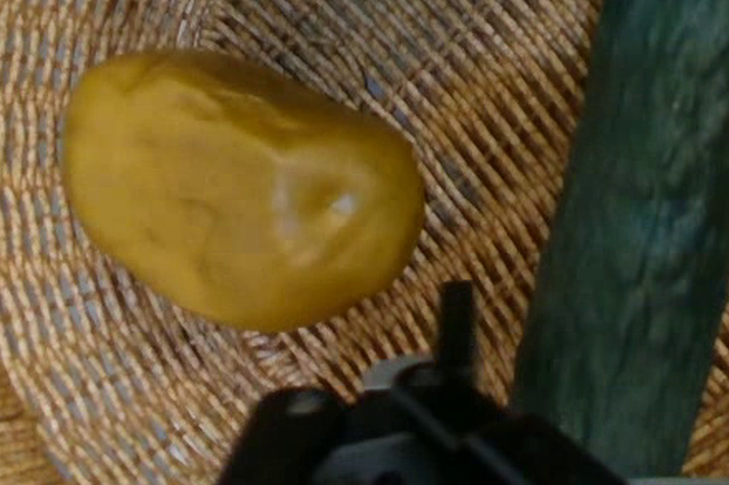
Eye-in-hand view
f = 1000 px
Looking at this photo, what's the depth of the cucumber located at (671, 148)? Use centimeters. 19.6 cm.
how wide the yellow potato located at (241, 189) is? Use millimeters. 62 mm.
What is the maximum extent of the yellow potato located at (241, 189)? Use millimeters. 89 mm.
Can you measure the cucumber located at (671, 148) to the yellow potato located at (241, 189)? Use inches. 3.9 in.
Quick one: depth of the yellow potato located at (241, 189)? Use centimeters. 22.9 cm.
